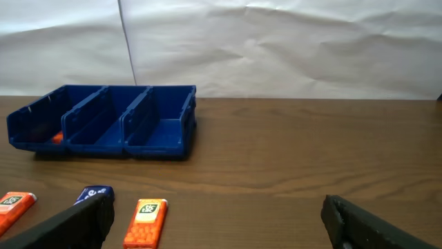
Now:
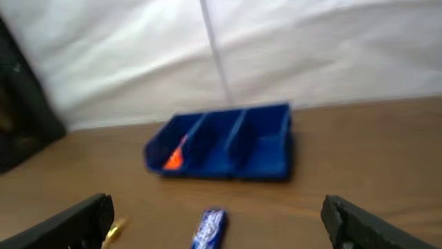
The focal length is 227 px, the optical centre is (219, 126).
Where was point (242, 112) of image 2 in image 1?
[147, 88]
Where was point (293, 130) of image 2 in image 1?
[198, 115]
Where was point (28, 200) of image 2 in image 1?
out of view
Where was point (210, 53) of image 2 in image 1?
[119, 24]
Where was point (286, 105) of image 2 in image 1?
[193, 86]
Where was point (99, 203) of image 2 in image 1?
on the gripper
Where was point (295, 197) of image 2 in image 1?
[191, 173]
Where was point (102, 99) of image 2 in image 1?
out of view
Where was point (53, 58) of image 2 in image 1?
out of view
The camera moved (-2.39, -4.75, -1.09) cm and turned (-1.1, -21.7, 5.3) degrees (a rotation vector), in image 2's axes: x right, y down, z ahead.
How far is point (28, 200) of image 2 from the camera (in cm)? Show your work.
Same point in image 1: out of view, so can't triangulate
Depth by eye ~ 59.5 cm
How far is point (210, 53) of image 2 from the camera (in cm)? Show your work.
Same point in image 1: (119, 24)
Lens distortion: small
Without the rotation = (119, 24) rotated by (1.1, 21.7, -5.3) degrees = (202, 33)
Shift in y = 33 - 53 = -20 px
Pixels from centre = 33 - 126 = -93 px
Depth = (focal length * move down - pixels from centre * move ahead) / shift = (227 * (-4.75) - (-93) * (-1.09)) / (-20) = (-1078.25 - 101.37) / (-20) = -1179.62 / (-20) = 59.0 cm
